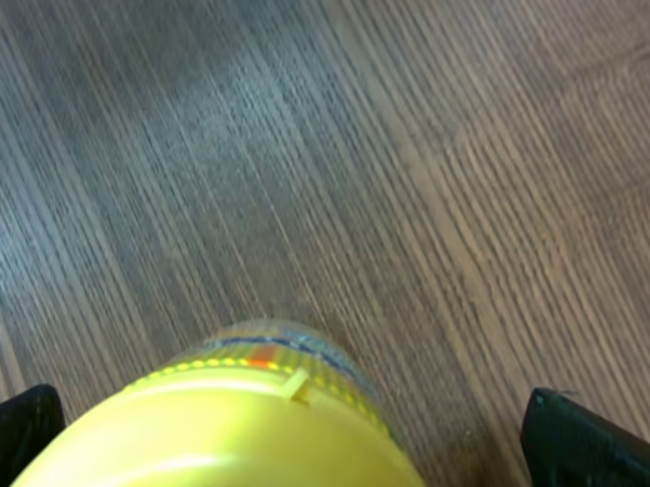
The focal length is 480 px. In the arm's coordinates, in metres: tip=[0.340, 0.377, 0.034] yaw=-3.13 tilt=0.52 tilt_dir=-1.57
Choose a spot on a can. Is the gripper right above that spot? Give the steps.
Can: at (249, 425)
Going straight down, the gripper lands at: (292, 368)
Error right in the picture ~ -0.005 m
Error up in the picture ~ 0.010 m, ignoring height (the point only appears below the landing spot because of the viewpoint)
Picture right, in the arm's axes = (cos(yaw), sin(yaw)) = (cos(-3.13), sin(-3.13)) = (-1.000, -0.012)
Picture up, in the arm's axes = (-sin(yaw), cos(yaw)) = (0.012, -1.000)
Move = error right * picture right + error up * picture up = -0.005 * (-1.000, -0.012) + 0.010 * (0.012, -1.000) = (0.005, -0.010) m
New position = tip + move = (0.340, 0.377) + (0.005, -0.010) = (0.345, 0.367) m
Length of the move = sqrt(0.005**2 + (-0.010)**2) = 0.011 m
Lined up (within 0.02 m)? 0.011 < 0.02, so yes
